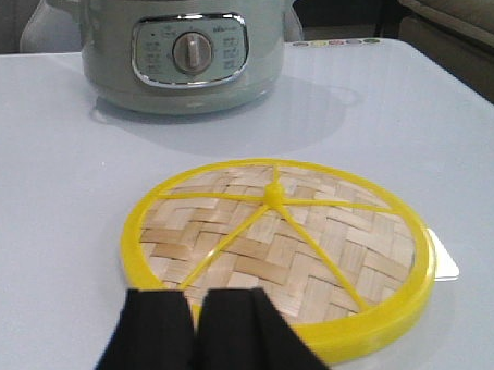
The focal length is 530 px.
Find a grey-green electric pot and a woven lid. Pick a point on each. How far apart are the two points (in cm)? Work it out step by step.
Grey-green electric pot: at (180, 22), depth ≈ 53.0 cm
Woven lid: at (337, 251), depth ≈ 34.4 cm
Offset across the image ≈ 22.8 cm
Depth offset = 53.0 − 34.4 = 18.6 cm
Straight-line distance = √(offset across the image² + depth offset²) = √(22.8² + 18.6²) = 29.4 cm
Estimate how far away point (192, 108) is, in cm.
58.1
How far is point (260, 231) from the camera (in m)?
0.36
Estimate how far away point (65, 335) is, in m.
0.33
